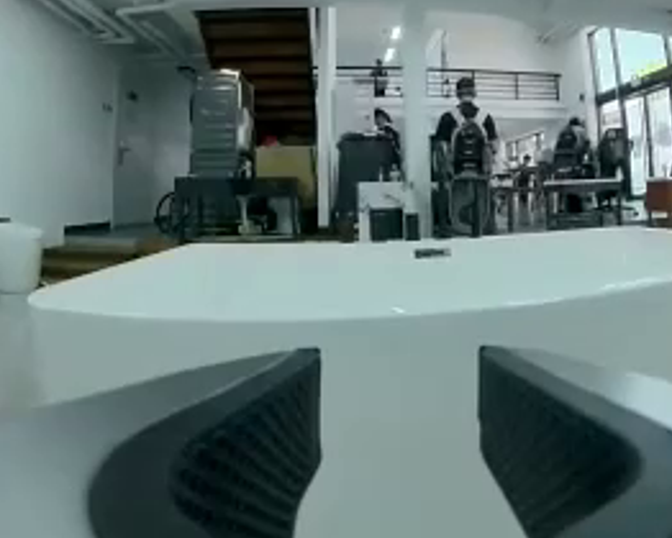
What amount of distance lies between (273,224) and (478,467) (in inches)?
141.12

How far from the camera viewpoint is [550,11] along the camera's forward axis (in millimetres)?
3043

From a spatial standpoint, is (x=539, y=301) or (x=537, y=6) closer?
(x=539, y=301)

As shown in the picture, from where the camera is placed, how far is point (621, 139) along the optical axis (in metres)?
3.67

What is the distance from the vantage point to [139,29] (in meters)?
3.58

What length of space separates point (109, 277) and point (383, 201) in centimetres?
252.0

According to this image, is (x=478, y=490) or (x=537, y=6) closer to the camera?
(x=478, y=490)

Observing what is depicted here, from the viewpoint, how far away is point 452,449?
0.53 metres

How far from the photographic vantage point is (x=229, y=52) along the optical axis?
404.2cm

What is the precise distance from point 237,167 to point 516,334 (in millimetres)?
3588

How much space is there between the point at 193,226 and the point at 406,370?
11.389 ft

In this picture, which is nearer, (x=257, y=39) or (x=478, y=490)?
(x=478, y=490)

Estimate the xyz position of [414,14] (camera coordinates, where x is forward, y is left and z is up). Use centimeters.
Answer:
(315.0, -69.6, 246.1)

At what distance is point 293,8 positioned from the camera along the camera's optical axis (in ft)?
11.96

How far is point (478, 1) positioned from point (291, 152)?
97.47 inches

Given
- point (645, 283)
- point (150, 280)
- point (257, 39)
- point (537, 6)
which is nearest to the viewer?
point (645, 283)

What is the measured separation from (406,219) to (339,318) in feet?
8.77

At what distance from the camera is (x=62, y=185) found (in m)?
3.65

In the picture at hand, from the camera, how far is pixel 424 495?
21.43 inches

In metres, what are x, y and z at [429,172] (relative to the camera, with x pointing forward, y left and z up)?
(3.451, -0.863, 0.883)

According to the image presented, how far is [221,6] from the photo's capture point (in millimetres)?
3268

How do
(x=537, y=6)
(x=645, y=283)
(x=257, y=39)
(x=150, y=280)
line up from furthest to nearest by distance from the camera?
1. (x=257, y=39)
2. (x=537, y=6)
3. (x=150, y=280)
4. (x=645, y=283)

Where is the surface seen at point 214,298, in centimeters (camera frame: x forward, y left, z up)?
(59.9, 18.2, -4.7)
